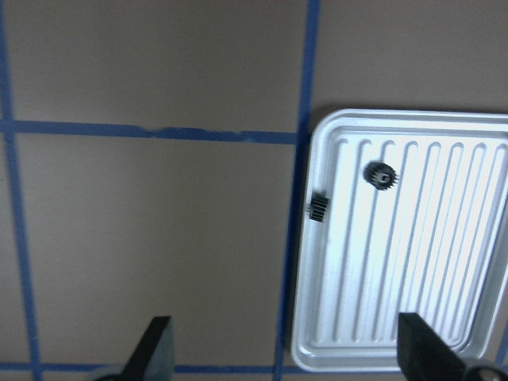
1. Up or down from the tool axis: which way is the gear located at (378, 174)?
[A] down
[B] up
B
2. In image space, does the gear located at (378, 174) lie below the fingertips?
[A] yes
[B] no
B
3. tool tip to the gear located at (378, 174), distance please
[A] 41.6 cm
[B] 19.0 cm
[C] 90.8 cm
B
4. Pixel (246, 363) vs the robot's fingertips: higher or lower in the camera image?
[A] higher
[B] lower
B
